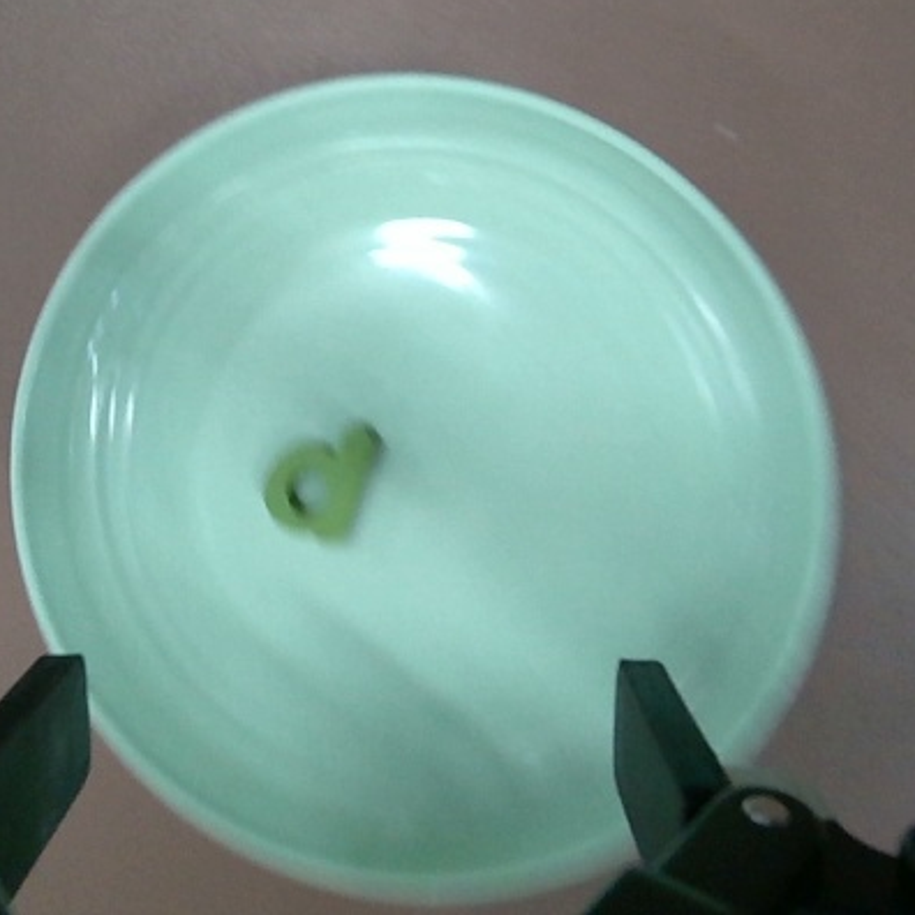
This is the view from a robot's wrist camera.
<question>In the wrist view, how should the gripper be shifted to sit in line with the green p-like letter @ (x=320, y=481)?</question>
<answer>1.3 cm left, 2.7 cm up</answer>
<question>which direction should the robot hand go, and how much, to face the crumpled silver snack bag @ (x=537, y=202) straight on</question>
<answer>No crumpled silver snack bag in view, so I can't say.</answer>
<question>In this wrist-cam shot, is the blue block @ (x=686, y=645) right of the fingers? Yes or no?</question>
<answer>I'd need a view that shows the blue block, and this one doesn't.</answer>
